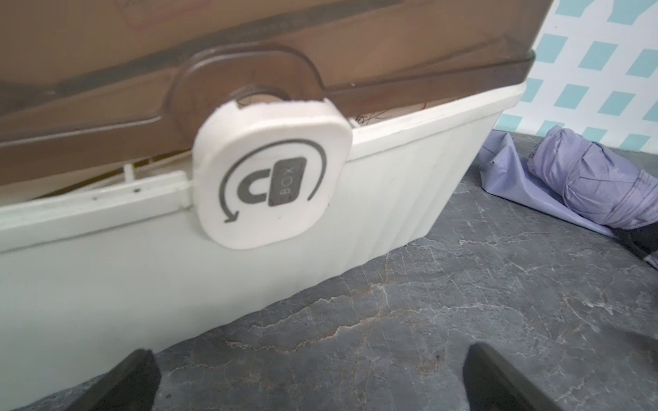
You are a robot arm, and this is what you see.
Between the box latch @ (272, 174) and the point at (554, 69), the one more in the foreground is the box latch @ (272, 174).
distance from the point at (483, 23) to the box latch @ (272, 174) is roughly 10 cm
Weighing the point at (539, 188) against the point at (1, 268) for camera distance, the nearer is the point at (1, 268).
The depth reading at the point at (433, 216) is 24 cm.
